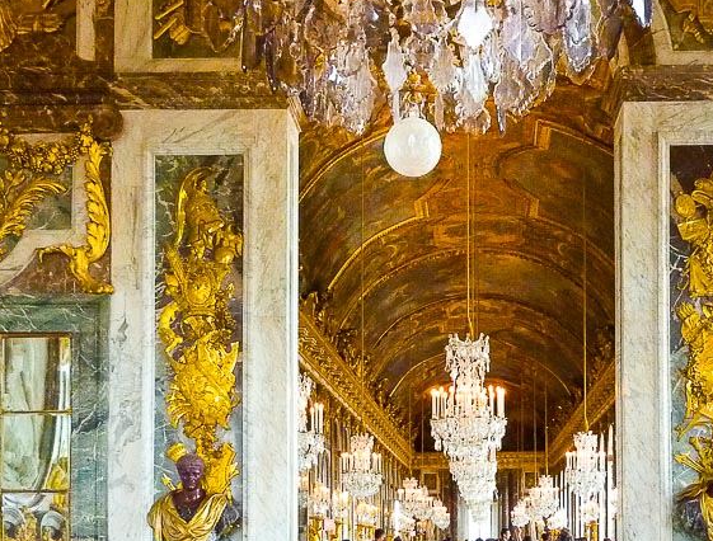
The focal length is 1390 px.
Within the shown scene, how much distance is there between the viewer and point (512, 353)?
4083cm

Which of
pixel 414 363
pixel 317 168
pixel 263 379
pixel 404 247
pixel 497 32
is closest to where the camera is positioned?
pixel 497 32

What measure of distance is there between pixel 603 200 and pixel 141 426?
11736 mm

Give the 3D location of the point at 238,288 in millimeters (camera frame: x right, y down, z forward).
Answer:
(-825, 129, 9740)

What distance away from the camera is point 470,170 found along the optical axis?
20.5m

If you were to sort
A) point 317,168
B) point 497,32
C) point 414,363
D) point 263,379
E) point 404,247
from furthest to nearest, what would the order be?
1. point 414,363
2. point 404,247
3. point 317,168
4. point 263,379
5. point 497,32

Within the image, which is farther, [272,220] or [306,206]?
[306,206]

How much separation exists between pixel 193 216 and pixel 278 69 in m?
2.06

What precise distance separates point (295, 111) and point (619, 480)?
351 cm

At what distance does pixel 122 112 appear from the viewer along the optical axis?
9.91 metres

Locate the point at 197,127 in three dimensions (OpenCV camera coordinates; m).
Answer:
(-1.12, -1.00, 9.85)

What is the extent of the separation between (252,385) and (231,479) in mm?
659

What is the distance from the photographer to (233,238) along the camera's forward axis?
383 inches

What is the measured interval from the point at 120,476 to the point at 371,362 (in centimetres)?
2432

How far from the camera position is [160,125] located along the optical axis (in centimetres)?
987

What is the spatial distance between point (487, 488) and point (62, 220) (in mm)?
14428

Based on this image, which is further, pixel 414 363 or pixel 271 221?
pixel 414 363

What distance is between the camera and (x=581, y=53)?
7.52m

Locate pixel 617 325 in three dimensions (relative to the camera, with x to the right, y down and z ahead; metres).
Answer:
(1.84, 0.39, 9.78)

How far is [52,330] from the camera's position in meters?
9.75

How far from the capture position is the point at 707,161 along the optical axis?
967 centimetres

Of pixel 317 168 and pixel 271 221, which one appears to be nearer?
pixel 271 221

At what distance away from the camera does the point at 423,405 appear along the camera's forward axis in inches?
2007
